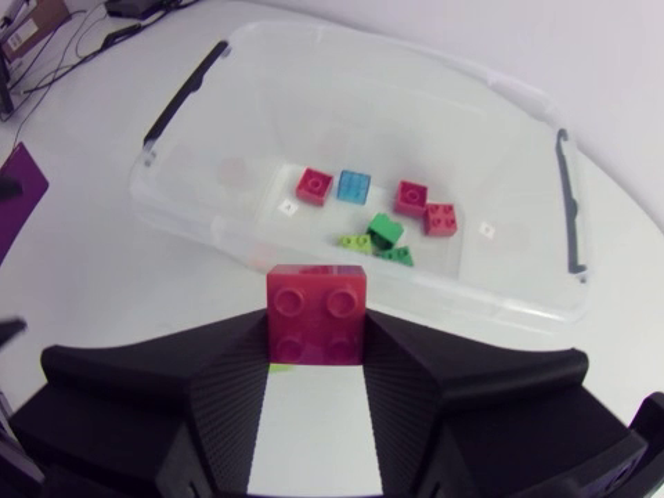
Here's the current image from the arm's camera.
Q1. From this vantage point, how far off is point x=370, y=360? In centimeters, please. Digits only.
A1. 8.8

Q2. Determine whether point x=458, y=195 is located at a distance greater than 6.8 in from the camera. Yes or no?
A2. Yes

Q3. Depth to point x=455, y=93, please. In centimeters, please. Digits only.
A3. 22.1

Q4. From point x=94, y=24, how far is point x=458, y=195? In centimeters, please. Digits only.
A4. 108.9

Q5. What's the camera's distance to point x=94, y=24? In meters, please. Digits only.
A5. 0.561

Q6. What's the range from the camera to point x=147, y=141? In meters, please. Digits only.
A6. 0.159

